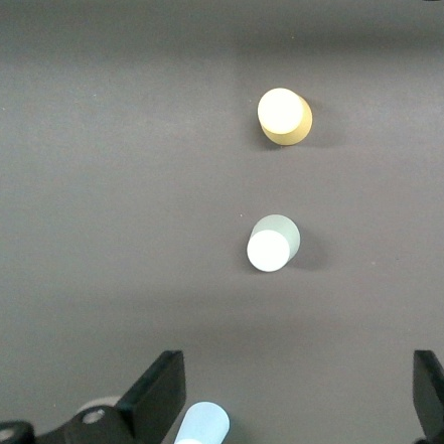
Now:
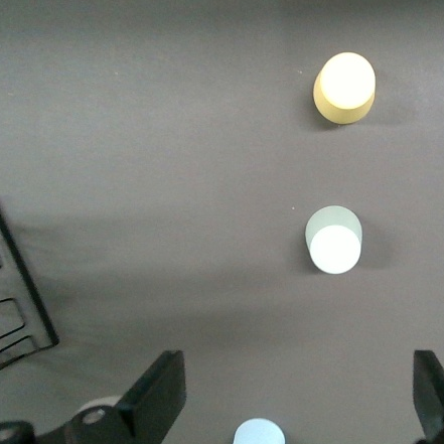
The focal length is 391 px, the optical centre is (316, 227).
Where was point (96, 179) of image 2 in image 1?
[73, 184]
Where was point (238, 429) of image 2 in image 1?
[187, 412]
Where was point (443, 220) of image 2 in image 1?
[370, 231]
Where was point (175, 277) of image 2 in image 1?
[138, 271]
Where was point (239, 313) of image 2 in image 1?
[192, 306]
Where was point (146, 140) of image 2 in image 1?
[117, 152]
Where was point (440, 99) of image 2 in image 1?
[368, 127]
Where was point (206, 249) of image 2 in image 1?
[166, 248]
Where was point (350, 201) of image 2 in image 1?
[290, 211]
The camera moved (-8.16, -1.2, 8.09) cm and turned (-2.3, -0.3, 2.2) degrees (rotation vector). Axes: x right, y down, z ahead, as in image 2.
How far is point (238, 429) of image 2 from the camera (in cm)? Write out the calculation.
Match in image 1: (187, 412)
Lens distortion: small
With the camera's turn undone = (187, 412) rotated by (2.3, 0.3, -2.2) degrees = (198, 397)
Shift in x = 198 - 238 = -40 px
Pixels from centre = 198 - 316 = -118 px
Depth = (focal length * move right - pixels from centre * move ahead) / shift = (391 * (-8.16) - (-118) * 8.09) / (-40) = (-3190.56 - (-954.62)) / (-40) = -2235.94 / (-40) = 55.9 cm
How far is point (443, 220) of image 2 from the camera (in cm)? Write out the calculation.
Match in image 1: (370, 231)
Lens distortion: small
With the camera's turn undone = (370, 231) rotated by (2.3, 0.3, -2.2) degrees = (372, 213)
Shift in x = 372 - 443 = -71 px
Pixels from centre = 372 - 316 = 56 px
Depth = (focal length * move right - pixels from centre * move ahead) / shift = (391 * (-8.16) - 56 * 8.09) / (-71) = (-3190.56 - 453.04) / (-71) = -3643.6 / (-71) = 51.3 cm
